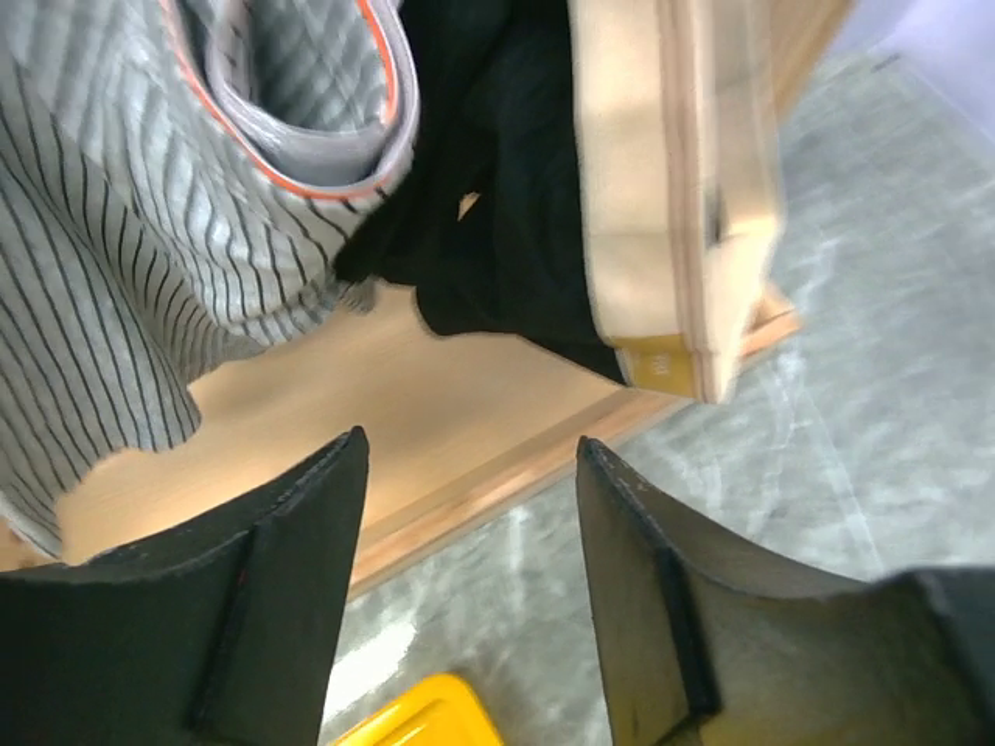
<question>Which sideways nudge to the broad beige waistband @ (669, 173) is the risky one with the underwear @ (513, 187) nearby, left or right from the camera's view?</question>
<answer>left</answer>
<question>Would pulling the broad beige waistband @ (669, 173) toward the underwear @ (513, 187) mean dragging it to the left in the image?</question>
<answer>yes</answer>
